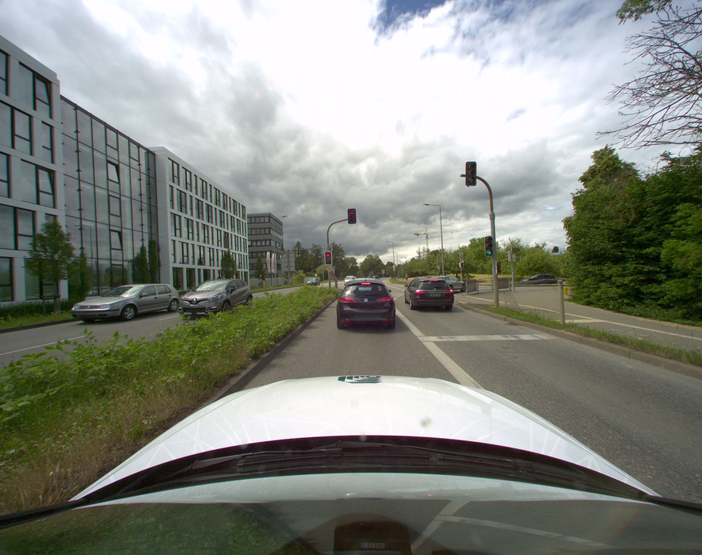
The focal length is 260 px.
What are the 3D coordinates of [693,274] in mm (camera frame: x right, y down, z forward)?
(9587, -49, 7461)

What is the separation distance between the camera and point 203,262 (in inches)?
1620

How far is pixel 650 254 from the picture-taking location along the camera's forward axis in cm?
992

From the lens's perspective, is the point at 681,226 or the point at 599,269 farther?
the point at 599,269

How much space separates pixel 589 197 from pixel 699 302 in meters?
6.26

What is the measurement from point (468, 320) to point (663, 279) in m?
7.44

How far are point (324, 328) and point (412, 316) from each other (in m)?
3.80

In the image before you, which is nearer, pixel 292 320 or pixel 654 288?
pixel 292 320

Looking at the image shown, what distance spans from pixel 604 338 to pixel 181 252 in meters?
42.2

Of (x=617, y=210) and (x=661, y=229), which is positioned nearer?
(x=661, y=229)

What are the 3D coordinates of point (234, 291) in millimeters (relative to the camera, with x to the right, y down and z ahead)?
(-5499, 704, 11944)

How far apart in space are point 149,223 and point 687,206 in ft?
148

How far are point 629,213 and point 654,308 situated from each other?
4.05 metres

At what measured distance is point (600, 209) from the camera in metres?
11.1

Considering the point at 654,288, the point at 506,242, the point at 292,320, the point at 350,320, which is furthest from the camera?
the point at 506,242

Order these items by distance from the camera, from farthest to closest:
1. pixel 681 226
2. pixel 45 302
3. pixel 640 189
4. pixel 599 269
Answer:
pixel 45 302 > pixel 599 269 > pixel 640 189 > pixel 681 226

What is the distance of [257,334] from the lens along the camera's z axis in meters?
5.63

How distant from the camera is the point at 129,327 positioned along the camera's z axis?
8.92 m

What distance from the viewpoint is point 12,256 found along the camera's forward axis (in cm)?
1803

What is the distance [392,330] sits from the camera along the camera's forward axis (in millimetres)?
7326

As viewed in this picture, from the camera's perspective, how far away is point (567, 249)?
12.7 metres

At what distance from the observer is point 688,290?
7.61m

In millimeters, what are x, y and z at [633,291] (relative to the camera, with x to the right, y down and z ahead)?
(10673, 610, 10089)
